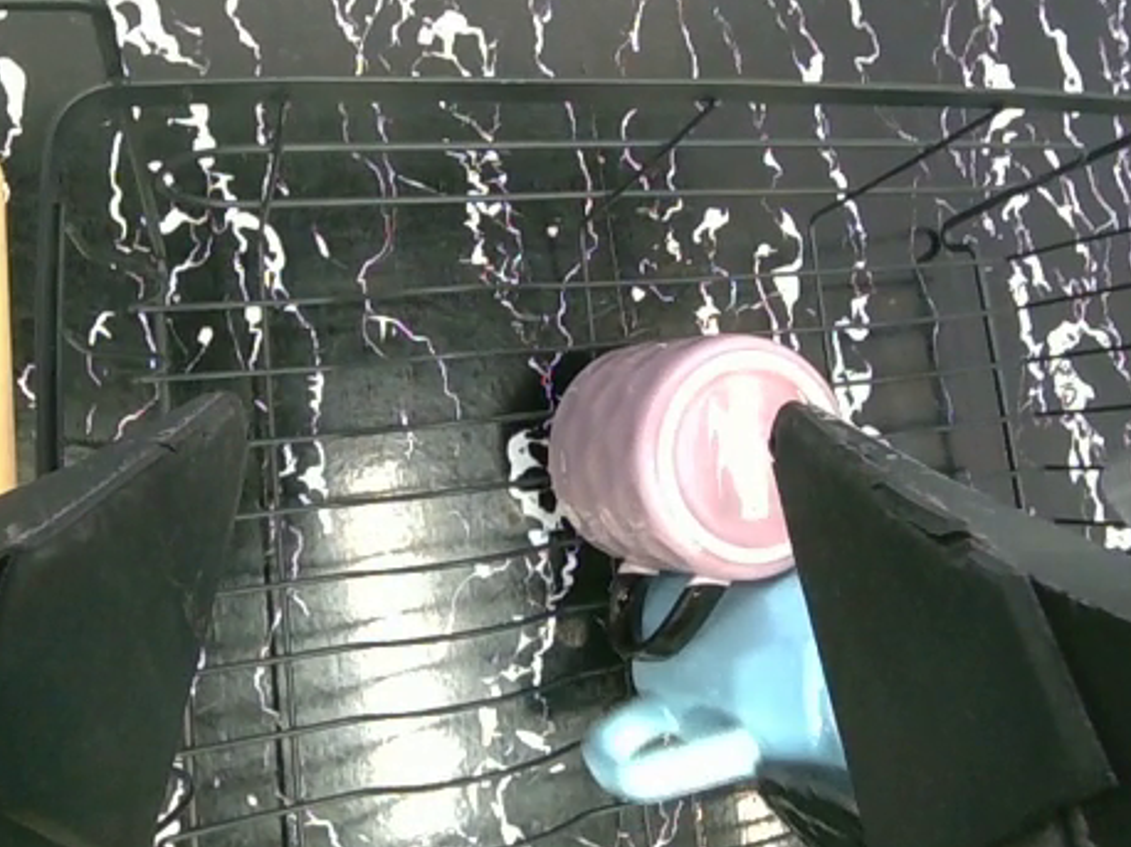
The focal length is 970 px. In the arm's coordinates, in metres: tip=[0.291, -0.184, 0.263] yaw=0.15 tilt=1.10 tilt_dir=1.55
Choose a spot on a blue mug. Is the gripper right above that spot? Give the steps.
Blue mug: at (727, 705)
Spot straight below the gripper: (315, 472)
Error right in the image: about 0.128 m
Error up in the image: about -0.076 m
Image right, in the arm's axes = (cos(yaw), sin(yaw)) = (cos(0.15), sin(0.15)) = (0.989, 0.149)
Image up, in the arm's axes = (-sin(yaw), cos(yaw)) = (-0.149, 0.989)
Move = error right * image right + error up * image up = 0.128 * (0.989, 0.149) + (-0.076) * (-0.149, 0.989) = (0.138, -0.056) m
Target = tip + move = (0.291, -0.184) + (0.138, -0.056) = (0.429, -0.240) m
Length of the move = sqrt(0.138^2 + (-0.056)^2) = 0.149 m
Lined up (within 0.02 m)? 0.149 >= 0.02, so no
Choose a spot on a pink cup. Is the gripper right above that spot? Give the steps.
Pink cup: at (660, 463)
Spot straight below the gripper: (315, 472)
Error right in the image: about 0.096 m
Error up in the image: about 0.003 m
Image right, in the arm's axes = (cos(yaw), sin(yaw)) = (cos(0.15), sin(0.15)) = (0.989, 0.149)
Image up, in the arm's axes = (-sin(yaw), cos(yaw)) = (-0.149, 0.989)
Move = error right * image right + error up * image up = 0.096 * (0.989, 0.149) + 0.003 * (-0.149, 0.989) = (0.094, 0.017) m
Target = tip + move = (0.291, -0.184) + (0.094, 0.017) = (0.385, -0.167) m
Length of the move = sqrt(0.094^2 + 0.017^2) = 0.096 m
Lined up (within 0.02 m)? 0.096 >= 0.02, so no
